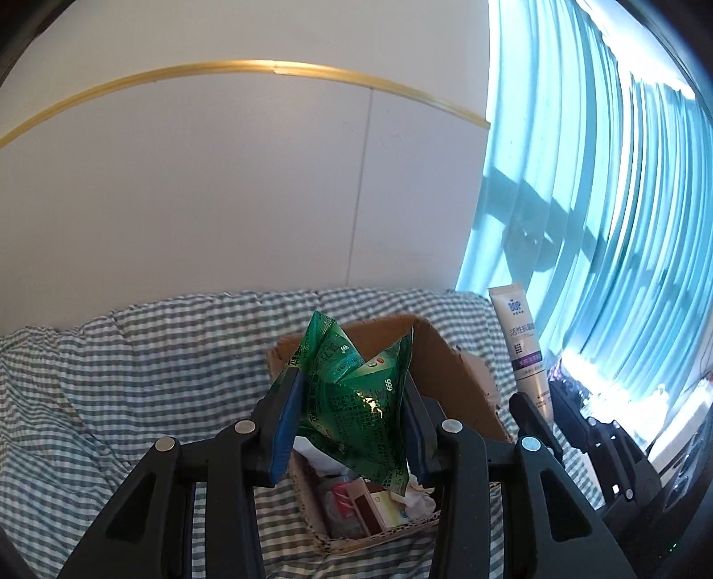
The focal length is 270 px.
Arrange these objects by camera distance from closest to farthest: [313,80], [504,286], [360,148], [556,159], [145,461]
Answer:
[145,461] → [504,286] → [313,80] → [360,148] → [556,159]

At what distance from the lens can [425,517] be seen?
0.612ft

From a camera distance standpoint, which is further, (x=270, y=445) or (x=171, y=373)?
(x=171, y=373)

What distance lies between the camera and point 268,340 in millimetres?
458

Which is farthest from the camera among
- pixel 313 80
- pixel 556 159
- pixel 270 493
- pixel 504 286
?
pixel 556 159

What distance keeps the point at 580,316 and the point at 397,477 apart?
1.852 meters

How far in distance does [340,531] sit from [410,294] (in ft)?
1.499

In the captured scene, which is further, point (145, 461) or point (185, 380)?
point (185, 380)

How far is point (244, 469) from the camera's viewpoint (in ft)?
0.199

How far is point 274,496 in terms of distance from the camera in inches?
12.15

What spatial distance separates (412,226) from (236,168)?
0.388 m

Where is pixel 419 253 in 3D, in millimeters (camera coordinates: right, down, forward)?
(172, -121, 626)

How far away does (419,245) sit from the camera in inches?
24.22

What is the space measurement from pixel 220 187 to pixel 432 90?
470mm

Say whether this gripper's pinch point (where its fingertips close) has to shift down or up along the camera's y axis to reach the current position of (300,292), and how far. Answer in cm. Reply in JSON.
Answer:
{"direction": "up", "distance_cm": 5.8}

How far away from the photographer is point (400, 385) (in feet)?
0.324

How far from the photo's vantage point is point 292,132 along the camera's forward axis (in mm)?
401

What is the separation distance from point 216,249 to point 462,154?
571mm

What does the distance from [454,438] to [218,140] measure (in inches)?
19.53

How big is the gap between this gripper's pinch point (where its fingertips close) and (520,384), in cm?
11.2

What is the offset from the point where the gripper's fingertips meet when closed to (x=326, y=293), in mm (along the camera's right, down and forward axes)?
(-39, -57, 404)

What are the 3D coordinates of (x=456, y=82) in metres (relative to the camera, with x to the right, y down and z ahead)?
(0.249, -0.503, 0.429)

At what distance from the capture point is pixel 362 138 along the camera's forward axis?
0.447 metres

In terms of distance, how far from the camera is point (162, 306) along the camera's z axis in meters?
0.413

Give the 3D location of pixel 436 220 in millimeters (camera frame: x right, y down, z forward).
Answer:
(209, -196, 596)

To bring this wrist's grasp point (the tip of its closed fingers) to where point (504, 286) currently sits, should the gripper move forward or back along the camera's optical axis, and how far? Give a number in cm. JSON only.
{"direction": "forward", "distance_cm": 3.6}

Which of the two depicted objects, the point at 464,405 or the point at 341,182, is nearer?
the point at 464,405
